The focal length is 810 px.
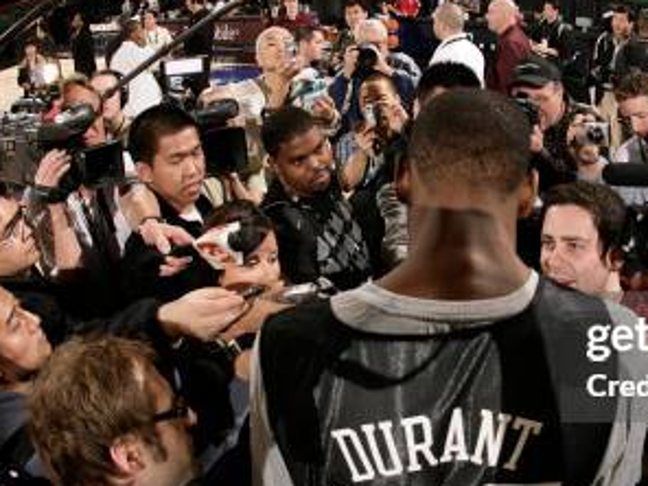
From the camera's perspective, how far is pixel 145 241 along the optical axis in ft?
9.47

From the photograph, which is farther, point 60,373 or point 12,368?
point 12,368

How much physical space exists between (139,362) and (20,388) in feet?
2.64

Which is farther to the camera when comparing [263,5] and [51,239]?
[263,5]

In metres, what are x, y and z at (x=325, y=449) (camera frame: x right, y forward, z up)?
(0.01, 1.41, -0.35)

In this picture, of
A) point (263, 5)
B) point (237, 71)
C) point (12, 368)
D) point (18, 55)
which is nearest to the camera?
point (12, 368)

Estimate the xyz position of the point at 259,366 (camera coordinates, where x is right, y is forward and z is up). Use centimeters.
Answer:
(-11, 144, -21)

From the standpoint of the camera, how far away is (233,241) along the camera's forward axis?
7.52 feet

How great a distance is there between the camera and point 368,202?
3423 mm

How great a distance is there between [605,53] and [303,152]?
609 cm

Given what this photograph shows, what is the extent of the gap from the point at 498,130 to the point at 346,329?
43cm

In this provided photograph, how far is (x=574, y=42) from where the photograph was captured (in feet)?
31.5

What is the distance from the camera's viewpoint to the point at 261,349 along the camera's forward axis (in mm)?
1434

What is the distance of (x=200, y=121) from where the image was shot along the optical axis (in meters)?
3.66

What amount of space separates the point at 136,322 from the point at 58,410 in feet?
1.29

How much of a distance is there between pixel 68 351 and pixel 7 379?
749 mm

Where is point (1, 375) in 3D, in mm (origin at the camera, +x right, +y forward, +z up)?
(-850, 2339, -351)

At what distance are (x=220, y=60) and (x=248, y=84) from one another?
175 inches

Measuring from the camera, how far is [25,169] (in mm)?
4836

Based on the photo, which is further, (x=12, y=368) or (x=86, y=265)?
(x=86, y=265)

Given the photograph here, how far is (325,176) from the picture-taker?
3.21 metres

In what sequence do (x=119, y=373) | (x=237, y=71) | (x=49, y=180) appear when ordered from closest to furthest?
(x=119, y=373)
(x=49, y=180)
(x=237, y=71)

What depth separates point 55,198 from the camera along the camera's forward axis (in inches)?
114
